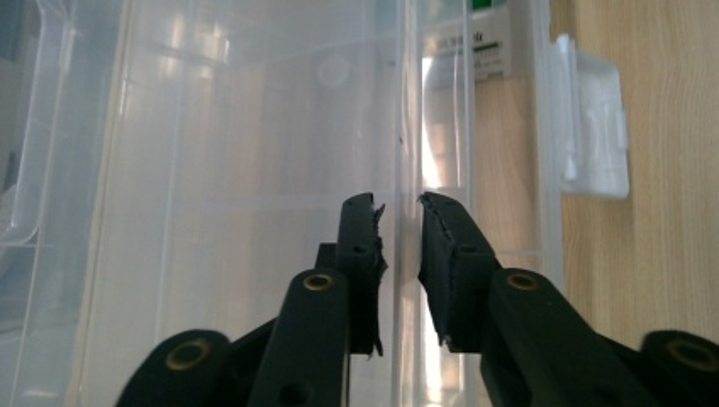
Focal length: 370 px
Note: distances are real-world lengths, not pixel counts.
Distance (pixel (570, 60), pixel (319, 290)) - 5.9 inches
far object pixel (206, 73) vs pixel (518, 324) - Pixel (206, 73)
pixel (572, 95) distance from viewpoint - 6.0 inches
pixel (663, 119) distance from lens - 8.6 inches
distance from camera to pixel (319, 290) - 2.8 inches
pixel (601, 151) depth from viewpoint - 7.1 inches
